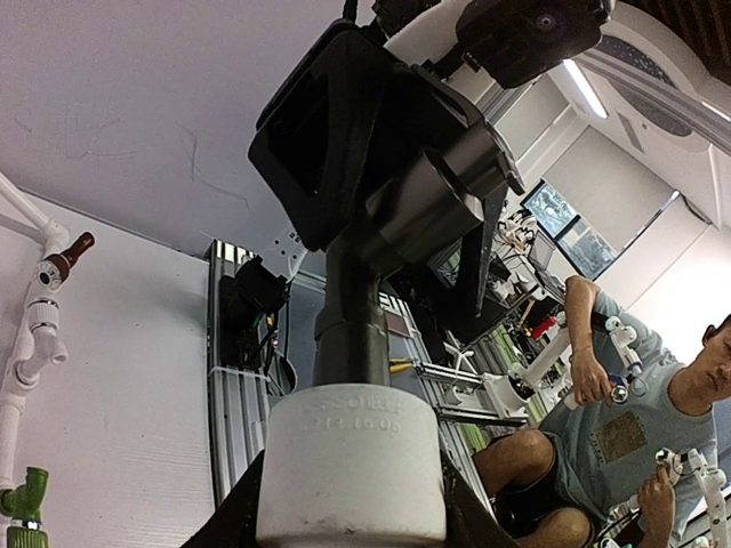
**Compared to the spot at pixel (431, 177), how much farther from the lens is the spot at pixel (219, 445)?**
376 mm

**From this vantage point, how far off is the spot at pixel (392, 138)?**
155 mm

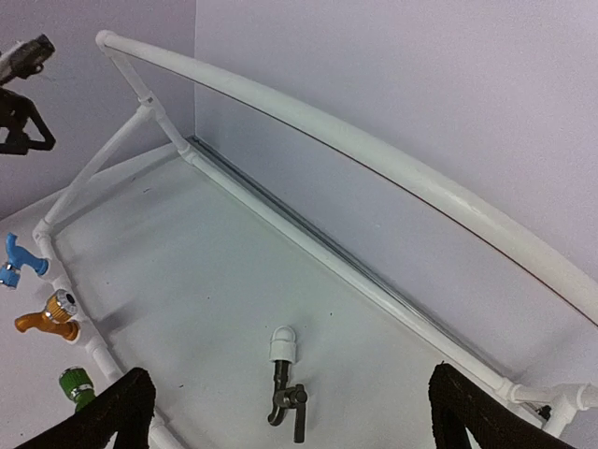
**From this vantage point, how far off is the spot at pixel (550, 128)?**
300 mm

